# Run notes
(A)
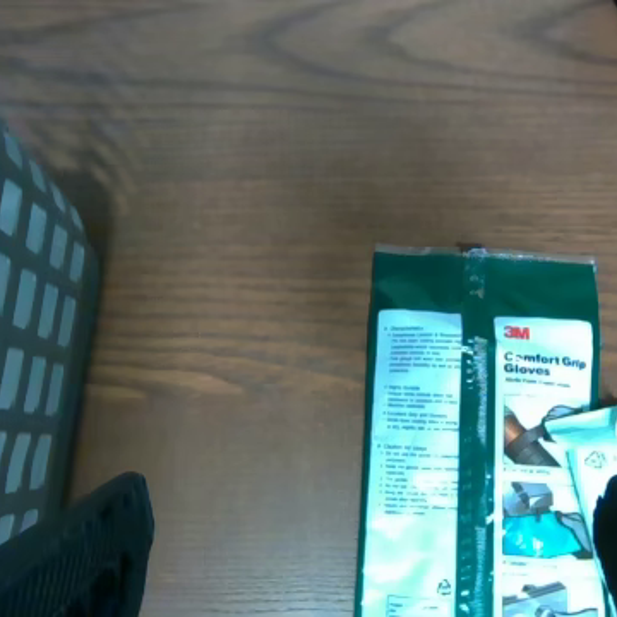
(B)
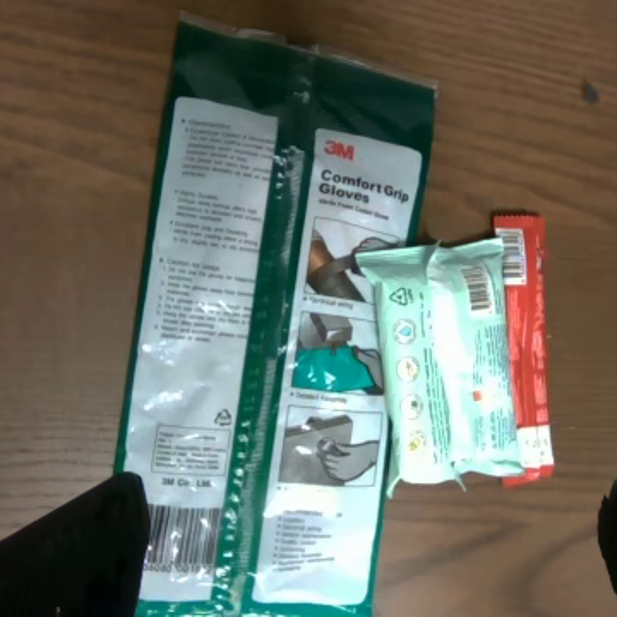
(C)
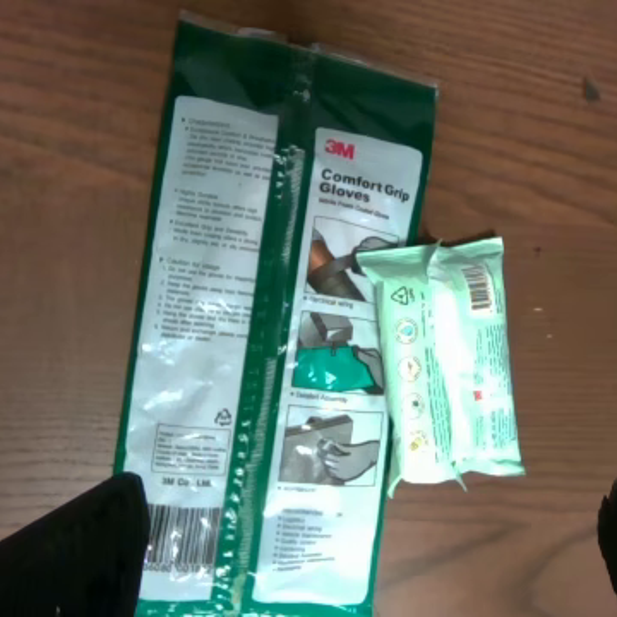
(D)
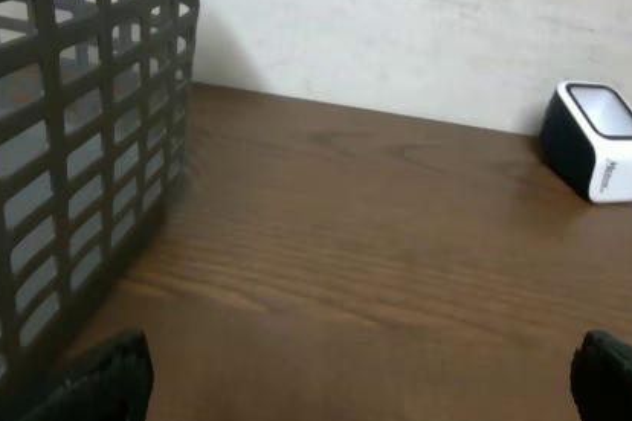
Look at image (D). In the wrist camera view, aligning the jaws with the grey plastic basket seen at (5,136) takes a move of 118 millimeters left and 14 millimeters up.
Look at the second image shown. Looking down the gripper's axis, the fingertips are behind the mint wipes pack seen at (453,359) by 178 millimeters.
